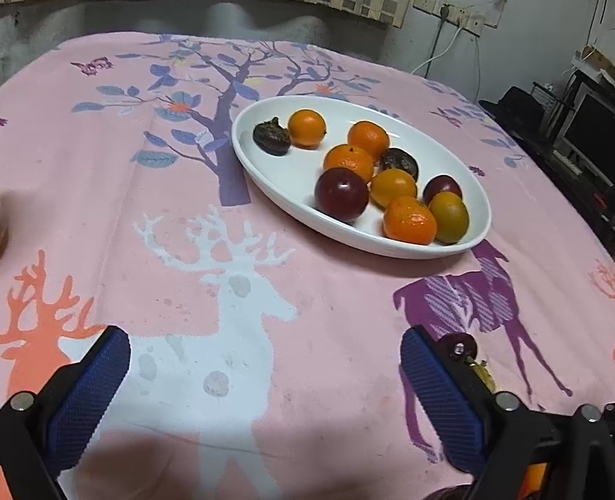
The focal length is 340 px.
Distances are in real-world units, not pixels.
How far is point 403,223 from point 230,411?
0.169 m

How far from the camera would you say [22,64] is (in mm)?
723

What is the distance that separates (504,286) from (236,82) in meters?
0.406

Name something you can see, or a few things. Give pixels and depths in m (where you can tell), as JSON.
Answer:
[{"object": "pink deer-print cloth", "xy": [214, 293], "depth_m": 0.196}, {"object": "white oval plate", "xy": [264, 159]}]

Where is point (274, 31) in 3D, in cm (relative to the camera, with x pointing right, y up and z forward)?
(-8.5, 69.4, 93.1)

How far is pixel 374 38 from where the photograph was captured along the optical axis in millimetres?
1012

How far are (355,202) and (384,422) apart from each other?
0.483ft

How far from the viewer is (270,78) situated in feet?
1.490

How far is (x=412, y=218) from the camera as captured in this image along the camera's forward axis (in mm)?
241

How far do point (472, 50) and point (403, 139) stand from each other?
111.1 centimetres

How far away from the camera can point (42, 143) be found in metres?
0.239

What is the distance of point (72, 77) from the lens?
339 millimetres

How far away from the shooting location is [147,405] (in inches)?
5.48

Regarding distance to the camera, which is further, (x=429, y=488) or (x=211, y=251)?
(x=211, y=251)

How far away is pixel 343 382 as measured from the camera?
0.591ft

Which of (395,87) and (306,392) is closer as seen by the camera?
(306,392)

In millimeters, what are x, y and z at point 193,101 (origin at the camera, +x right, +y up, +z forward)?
(-130, 175, 359)

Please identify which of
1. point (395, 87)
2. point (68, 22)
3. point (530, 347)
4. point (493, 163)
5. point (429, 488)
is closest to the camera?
point (429, 488)
